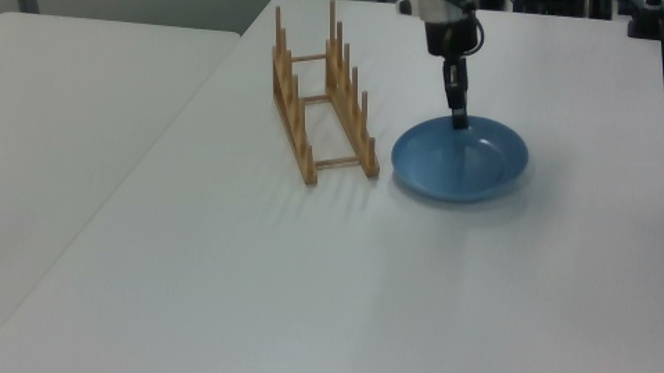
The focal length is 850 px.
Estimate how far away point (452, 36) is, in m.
1.26
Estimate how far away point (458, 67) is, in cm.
127.3
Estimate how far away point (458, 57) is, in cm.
127.1
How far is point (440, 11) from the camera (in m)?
1.24
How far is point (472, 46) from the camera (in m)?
1.27
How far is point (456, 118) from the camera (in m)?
1.34
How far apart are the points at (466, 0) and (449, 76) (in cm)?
11.6
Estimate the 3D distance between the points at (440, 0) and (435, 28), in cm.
4.7
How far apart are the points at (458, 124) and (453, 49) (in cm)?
13.0
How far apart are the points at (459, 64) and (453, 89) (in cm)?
3.9
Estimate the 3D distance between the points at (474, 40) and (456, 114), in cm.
12.0
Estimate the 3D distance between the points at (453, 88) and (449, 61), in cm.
4.2
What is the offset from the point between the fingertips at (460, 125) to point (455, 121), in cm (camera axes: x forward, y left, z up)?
-1.1, 1.2, 0.5
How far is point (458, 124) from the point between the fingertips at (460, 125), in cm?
1.9
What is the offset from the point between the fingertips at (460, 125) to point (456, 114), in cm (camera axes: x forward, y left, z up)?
-2.4, 1.3, 1.5
